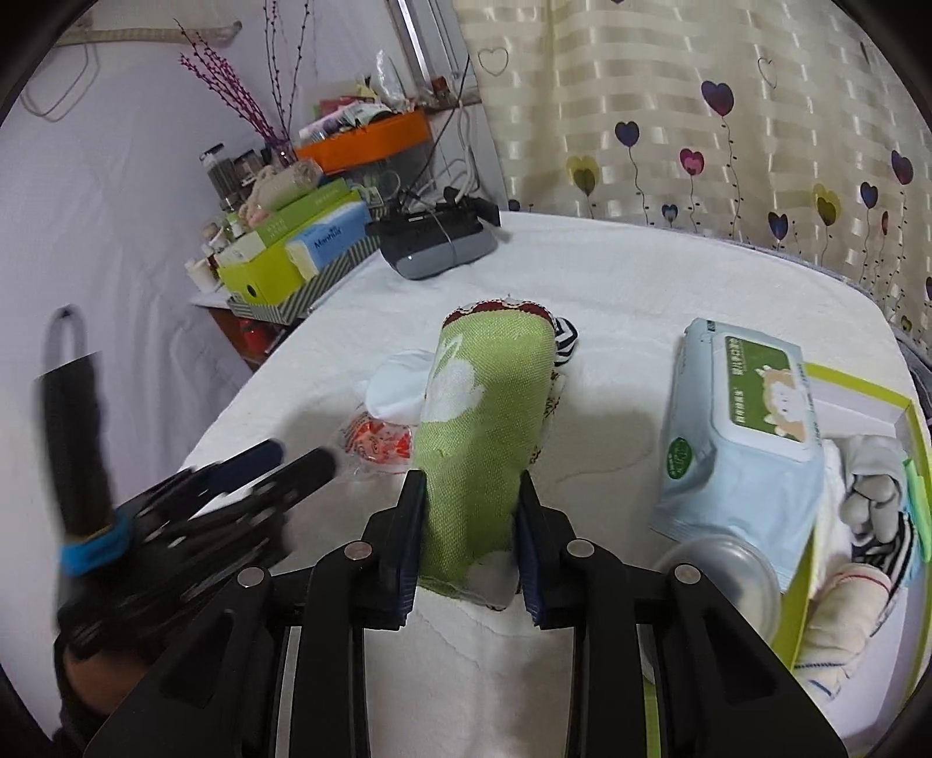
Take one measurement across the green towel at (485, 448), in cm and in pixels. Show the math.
Real size ≈ 4.0 cm
Edge pixels: (417, 431), (530, 459)
Size in pixels = √((530 - 417)² + (459 - 431)²) = 116 px
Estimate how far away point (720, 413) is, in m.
0.142
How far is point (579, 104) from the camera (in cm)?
41.5
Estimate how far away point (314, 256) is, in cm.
47.4
